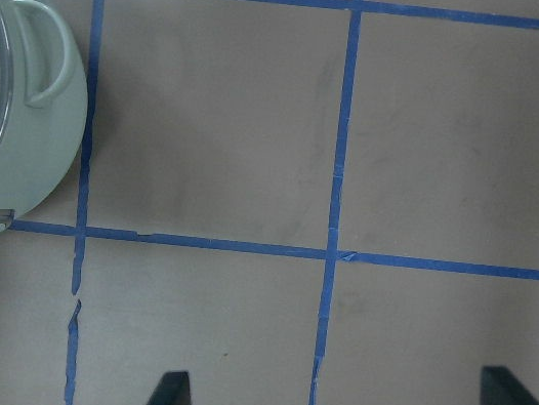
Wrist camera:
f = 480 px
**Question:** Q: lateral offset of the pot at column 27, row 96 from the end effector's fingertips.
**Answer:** From here, 202 millimetres left.

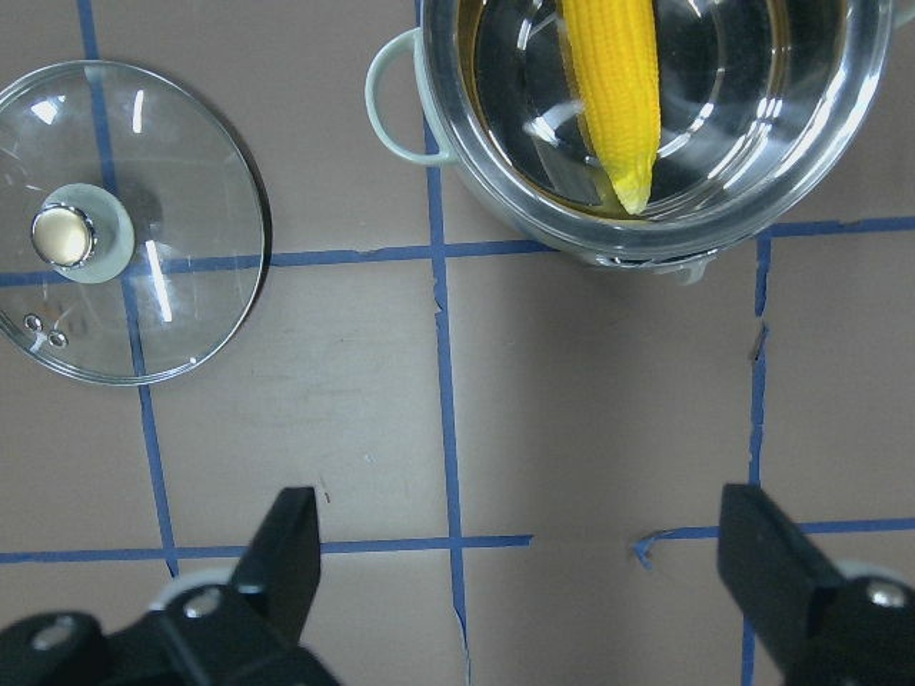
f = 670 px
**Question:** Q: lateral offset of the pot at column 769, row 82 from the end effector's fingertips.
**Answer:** From here, 166 millimetres right.

